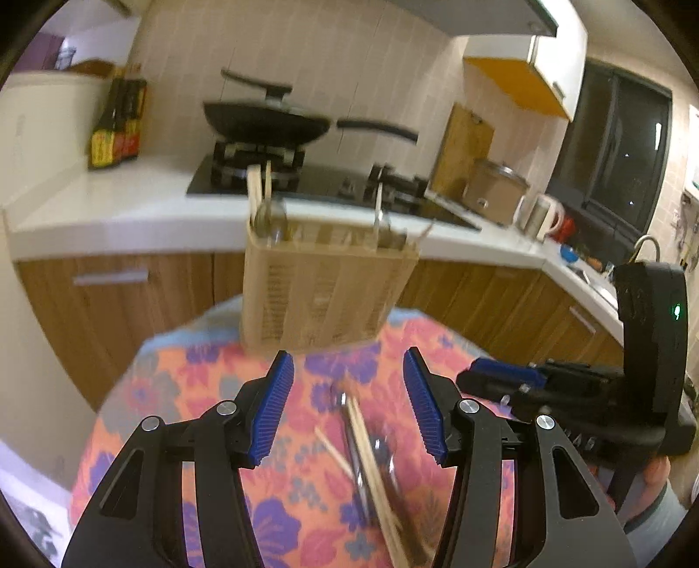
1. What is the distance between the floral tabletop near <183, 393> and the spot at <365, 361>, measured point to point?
22.4 centimetres
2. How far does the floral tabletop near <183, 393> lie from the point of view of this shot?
22.1 centimetres
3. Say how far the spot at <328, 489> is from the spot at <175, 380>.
18.8 centimetres
